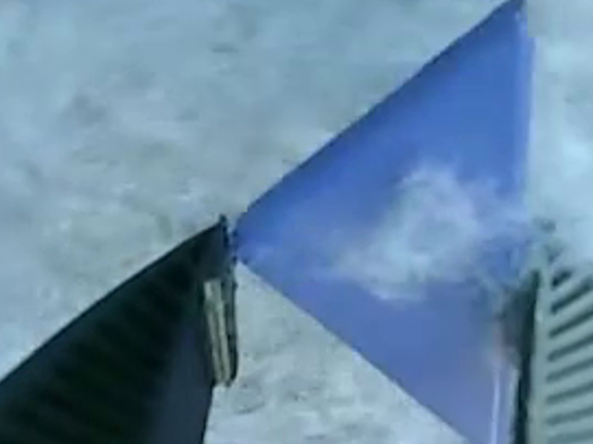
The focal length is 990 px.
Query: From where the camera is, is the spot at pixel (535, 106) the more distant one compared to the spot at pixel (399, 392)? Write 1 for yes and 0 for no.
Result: 0
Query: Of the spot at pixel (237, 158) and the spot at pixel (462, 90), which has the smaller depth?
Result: spot at pixel (462, 90)
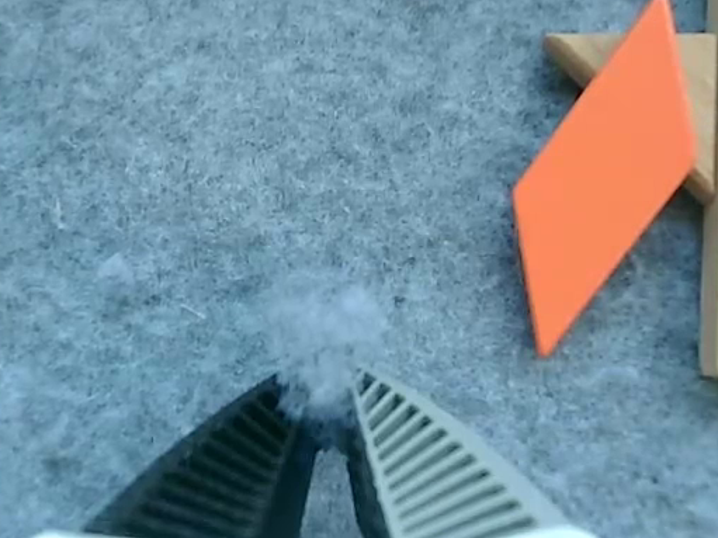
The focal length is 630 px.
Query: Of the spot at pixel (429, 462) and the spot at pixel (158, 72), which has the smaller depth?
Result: spot at pixel (429, 462)
